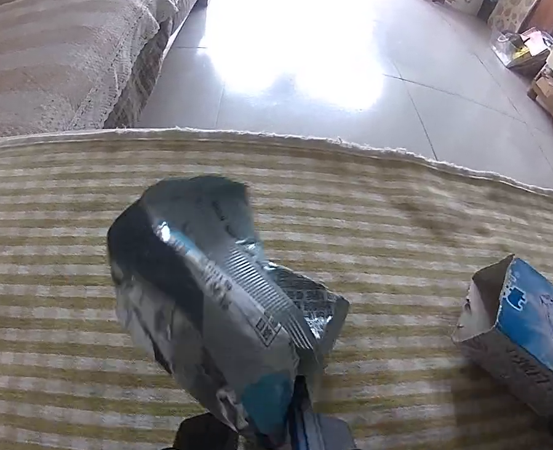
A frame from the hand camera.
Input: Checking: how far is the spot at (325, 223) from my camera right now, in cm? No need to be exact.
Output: 18cm
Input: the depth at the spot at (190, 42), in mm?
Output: 1173mm
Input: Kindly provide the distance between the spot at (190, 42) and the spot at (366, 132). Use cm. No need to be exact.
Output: 67cm
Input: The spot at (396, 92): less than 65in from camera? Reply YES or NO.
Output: YES
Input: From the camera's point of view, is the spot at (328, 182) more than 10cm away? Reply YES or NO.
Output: YES
